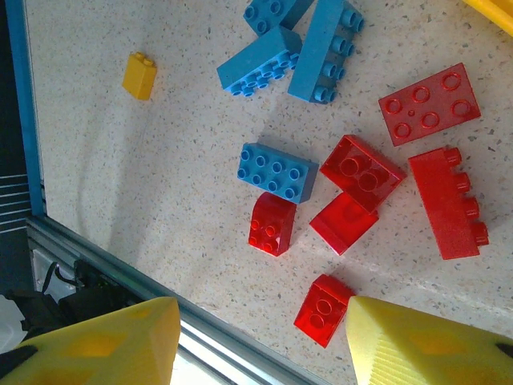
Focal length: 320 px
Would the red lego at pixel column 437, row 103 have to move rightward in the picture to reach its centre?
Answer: No.
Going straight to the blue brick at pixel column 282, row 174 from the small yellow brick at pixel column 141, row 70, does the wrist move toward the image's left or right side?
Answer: Right.
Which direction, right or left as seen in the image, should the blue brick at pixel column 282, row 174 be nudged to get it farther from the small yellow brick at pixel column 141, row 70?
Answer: Right.
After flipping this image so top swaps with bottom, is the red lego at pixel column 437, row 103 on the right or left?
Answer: Right.
